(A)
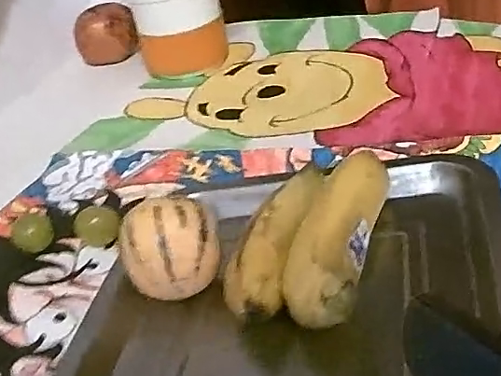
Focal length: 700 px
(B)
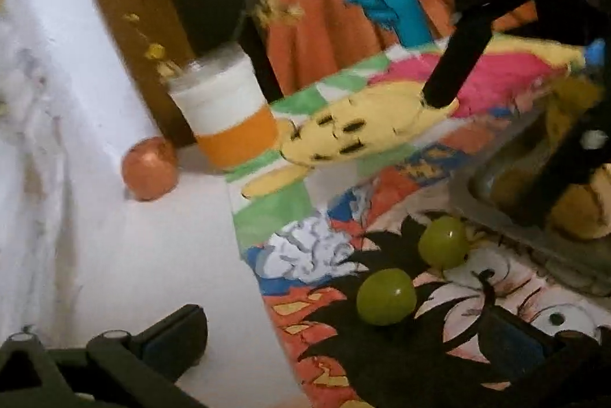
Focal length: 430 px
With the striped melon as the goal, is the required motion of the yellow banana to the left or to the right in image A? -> Left
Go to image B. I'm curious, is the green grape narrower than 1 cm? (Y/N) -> N
